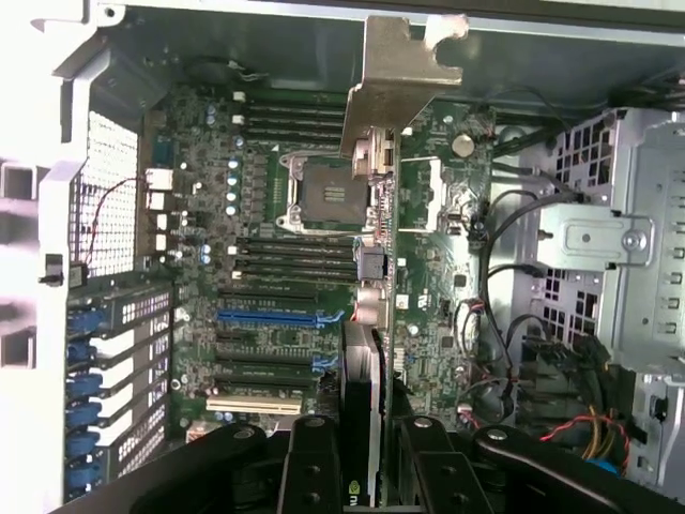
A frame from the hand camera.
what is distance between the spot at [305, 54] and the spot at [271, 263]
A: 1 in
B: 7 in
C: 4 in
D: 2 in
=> B
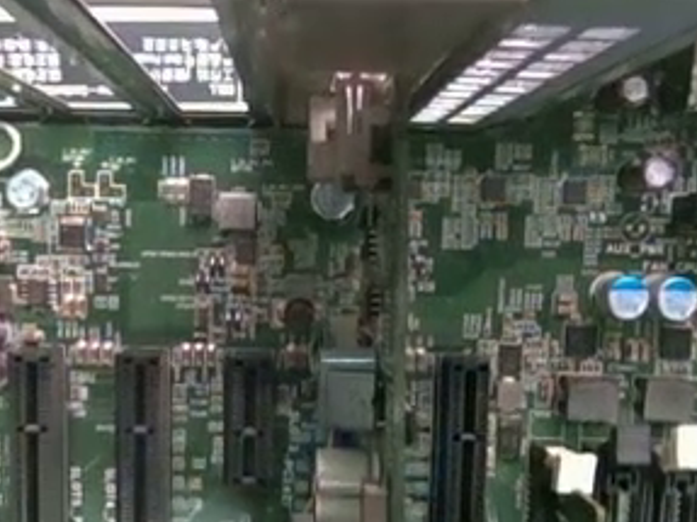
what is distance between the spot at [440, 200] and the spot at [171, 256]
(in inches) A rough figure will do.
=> 2 in.
